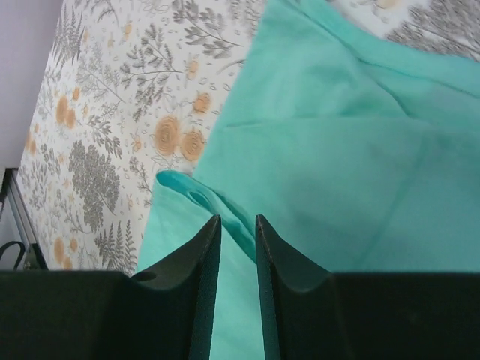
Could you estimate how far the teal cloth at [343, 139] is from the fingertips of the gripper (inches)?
3.2 inches.

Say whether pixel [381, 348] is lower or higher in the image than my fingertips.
Lower.

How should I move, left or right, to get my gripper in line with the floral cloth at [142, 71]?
Left.

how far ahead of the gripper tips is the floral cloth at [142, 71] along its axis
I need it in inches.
8.6 inches.

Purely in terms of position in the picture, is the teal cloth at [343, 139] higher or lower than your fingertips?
Higher.

